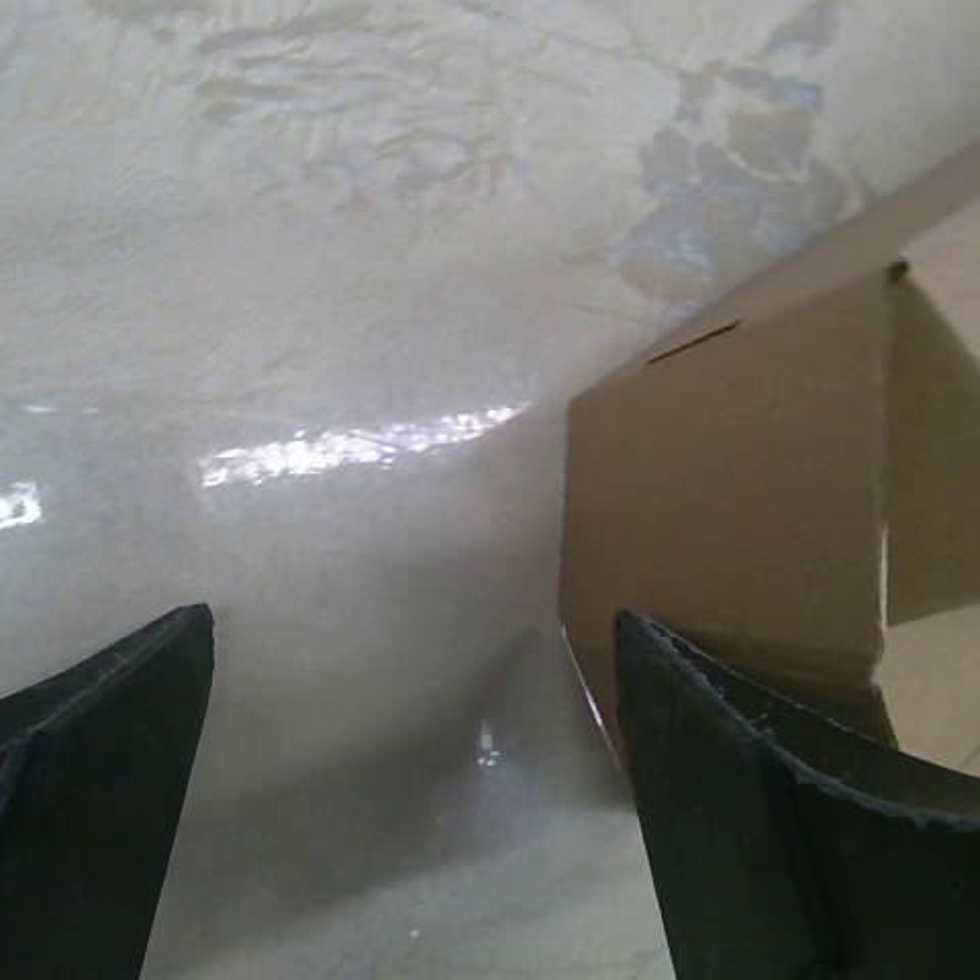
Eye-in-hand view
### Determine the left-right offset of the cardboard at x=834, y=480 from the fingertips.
right by 6.2 cm

